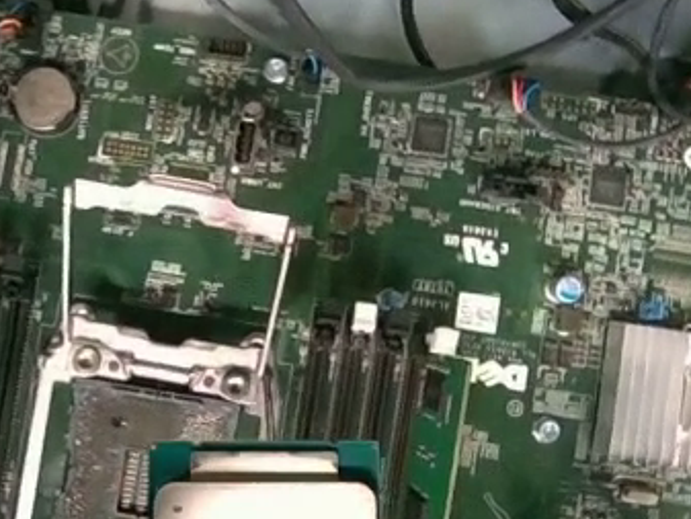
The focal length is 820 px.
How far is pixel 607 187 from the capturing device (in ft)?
0.893

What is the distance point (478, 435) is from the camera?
264 millimetres

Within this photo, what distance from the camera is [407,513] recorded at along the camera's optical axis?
0.802 ft

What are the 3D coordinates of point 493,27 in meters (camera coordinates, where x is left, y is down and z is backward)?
(-0.049, -0.079, -0.284)

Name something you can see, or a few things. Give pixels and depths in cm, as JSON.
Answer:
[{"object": "green motherboard", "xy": [532, 208], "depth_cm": 26.9}, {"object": "cpu cover", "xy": [226, 212], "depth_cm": 25.4}]

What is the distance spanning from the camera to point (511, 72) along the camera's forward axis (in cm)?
26.3

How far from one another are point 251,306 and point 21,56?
10.9 cm

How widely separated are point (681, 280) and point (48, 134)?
20.6cm

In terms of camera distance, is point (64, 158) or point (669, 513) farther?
point (669, 513)

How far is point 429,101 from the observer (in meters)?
0.266

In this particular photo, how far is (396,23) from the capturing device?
0.278 meters

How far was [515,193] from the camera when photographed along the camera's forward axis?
10.51 inches

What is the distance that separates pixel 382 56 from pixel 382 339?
0.316ft

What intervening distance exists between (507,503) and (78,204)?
16.3cm

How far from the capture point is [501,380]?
265mm

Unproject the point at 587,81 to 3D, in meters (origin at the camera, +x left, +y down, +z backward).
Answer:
(-0.080, -0.060, -0.286)

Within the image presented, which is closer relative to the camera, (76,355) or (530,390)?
(76,355)
